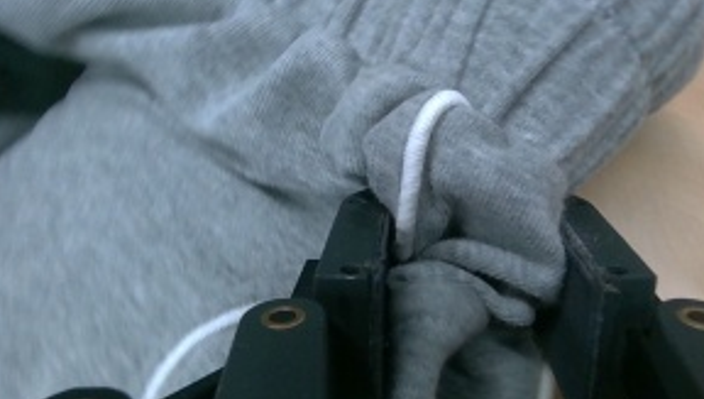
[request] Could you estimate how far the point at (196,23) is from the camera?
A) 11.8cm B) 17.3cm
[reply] A)
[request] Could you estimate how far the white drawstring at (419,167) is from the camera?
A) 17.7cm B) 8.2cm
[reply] B)
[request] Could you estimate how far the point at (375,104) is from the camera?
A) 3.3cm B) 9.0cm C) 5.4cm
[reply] B)
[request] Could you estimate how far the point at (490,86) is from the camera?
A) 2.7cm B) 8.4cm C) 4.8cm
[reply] B)
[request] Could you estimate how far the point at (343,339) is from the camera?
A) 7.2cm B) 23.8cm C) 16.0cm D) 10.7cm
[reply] A)
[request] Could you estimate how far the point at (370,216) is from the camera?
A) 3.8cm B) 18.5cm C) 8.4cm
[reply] C)
